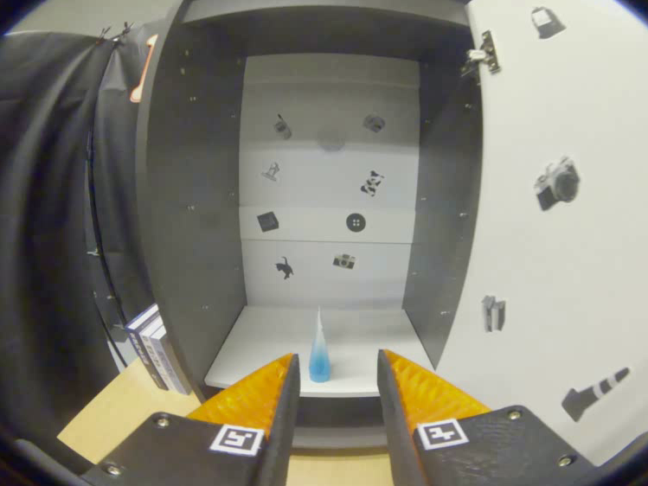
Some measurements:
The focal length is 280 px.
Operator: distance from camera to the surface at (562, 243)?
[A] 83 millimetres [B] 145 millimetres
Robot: [B]
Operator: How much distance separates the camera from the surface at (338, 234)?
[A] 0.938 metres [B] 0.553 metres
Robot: [B]
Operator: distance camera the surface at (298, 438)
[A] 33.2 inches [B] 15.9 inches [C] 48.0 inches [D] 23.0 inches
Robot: [B]
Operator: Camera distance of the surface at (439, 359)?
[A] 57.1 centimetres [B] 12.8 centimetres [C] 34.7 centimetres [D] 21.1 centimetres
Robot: [C]
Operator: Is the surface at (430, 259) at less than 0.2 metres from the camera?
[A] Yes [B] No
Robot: [B]
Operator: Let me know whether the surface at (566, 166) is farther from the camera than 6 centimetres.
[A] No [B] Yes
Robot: [B]
